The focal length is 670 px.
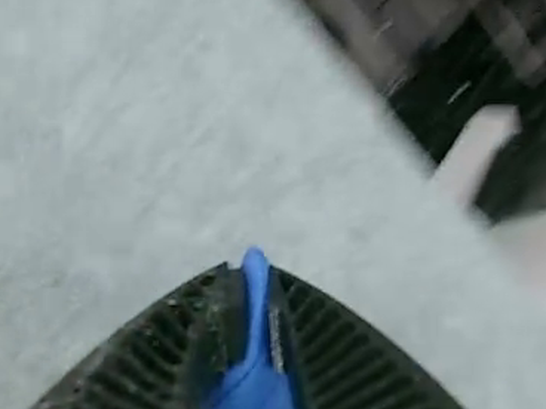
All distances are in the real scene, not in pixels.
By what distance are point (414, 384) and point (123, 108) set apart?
234 mm

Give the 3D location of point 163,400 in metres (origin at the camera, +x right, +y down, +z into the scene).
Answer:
(-0.015, 0.028, 0.097)

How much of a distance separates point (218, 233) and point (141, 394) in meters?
0.215

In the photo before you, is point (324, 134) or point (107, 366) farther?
point (324, 134)

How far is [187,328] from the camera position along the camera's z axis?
0.116m

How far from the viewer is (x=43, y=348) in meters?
0.272

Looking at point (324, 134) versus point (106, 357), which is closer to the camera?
point (106, 357)

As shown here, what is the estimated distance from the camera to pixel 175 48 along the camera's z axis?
1.059 feet

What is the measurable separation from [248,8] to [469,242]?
17.5cm

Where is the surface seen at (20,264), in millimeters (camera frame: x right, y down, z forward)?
(-101, 24, 275)

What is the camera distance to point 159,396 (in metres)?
0.098

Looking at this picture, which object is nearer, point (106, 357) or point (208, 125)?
point (106, 357)

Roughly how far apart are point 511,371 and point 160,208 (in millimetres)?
210

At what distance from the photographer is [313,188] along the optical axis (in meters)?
0.339

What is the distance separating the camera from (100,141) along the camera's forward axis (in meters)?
0.299

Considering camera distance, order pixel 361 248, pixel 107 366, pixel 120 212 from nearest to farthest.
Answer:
pixel 107 366 → pixel 120 212 → pixel 361 248

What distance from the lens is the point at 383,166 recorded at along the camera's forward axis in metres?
0.360

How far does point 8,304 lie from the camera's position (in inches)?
10.62

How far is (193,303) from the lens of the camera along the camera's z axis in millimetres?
123

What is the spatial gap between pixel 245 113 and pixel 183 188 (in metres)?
0.051

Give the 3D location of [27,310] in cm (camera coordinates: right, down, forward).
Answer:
(-9.7, 4.2, 27.2)

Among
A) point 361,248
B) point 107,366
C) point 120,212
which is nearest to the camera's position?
point 107,366

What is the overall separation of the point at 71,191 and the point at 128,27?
0.273 feet
